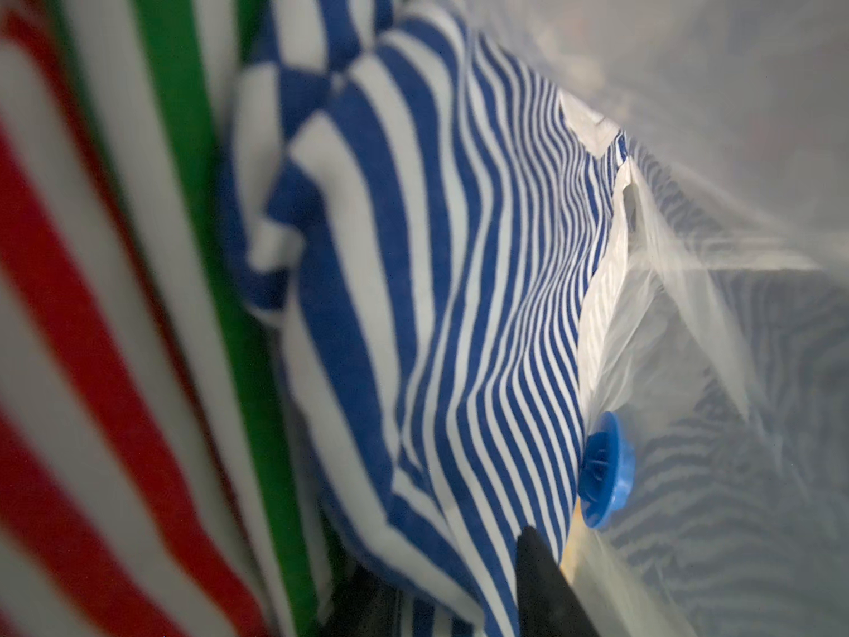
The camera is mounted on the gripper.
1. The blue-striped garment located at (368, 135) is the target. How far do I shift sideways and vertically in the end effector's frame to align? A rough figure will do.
Left: 1 cm; up: 9 cm
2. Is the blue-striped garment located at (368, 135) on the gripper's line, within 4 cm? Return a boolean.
False
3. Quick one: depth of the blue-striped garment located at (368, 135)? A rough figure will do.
6 cm
